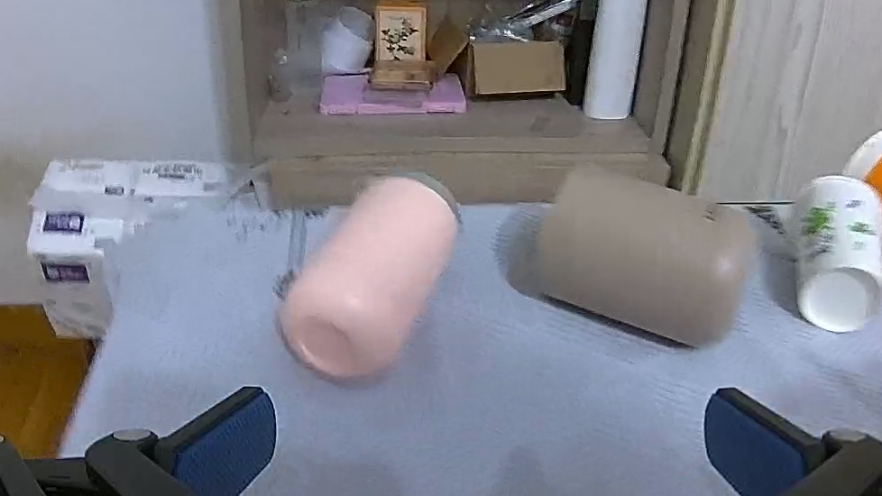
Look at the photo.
Pick the item nearer the photo's right edge: the large taupe cup at [632, 267] or the pink cup at [372, 279]?
Answer:
the large taupe cup
Which of the white floral paper cup at [840, 252] or the large taupe cup at [632, 267] would a right-to-left scan of the image pass over first?
Answer:
the white floral paper cup
Would the left-right distance between the pink cup at [372, 279] and the white floral paper cup at [840, 252] start shrinking if the pink cup at [372, 279] rolled toward the left of the picture?
Answer:
no
